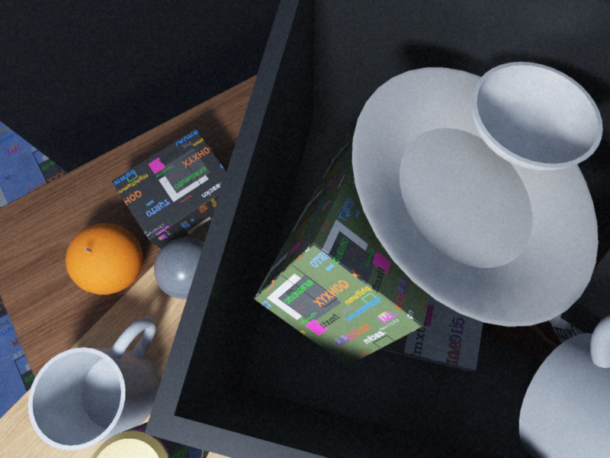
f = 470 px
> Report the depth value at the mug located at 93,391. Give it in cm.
It's roughly 42.7 centimeters from the lens.
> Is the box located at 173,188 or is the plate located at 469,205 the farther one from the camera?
The box is farther.
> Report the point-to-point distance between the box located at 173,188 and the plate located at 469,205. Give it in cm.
Approximately 26.4 centimeters.
